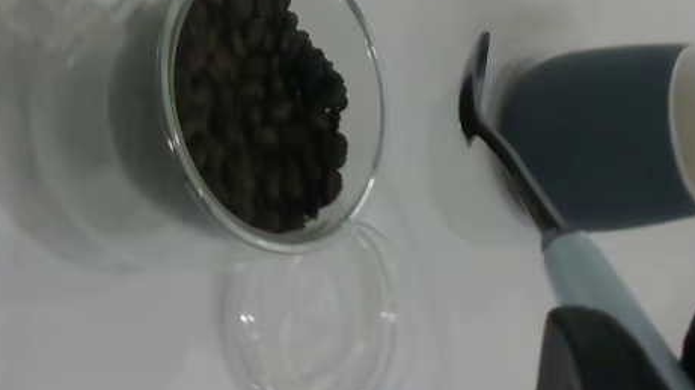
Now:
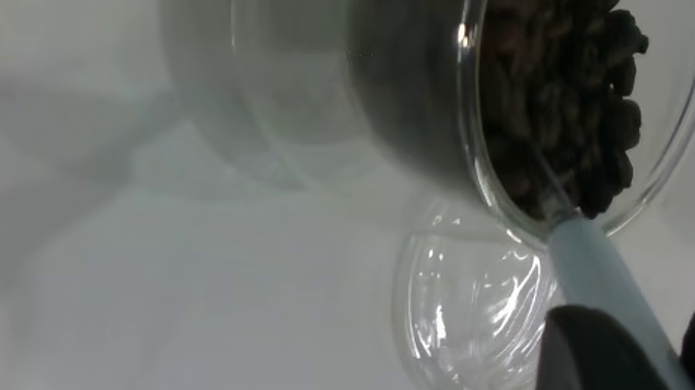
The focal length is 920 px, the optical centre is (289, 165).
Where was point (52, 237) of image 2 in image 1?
out of view
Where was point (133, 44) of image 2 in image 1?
out of view
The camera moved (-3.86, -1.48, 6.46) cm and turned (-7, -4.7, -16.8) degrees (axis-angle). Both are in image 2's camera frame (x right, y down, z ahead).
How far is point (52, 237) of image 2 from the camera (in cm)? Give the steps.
Match in image 1: out of view, so can't triangulate
Estimated depth ≈ 21.1 cm
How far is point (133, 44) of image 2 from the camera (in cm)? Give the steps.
Match in image 1: out of view, so can't triangulate
Estimated depth ≈ 21.5 cm
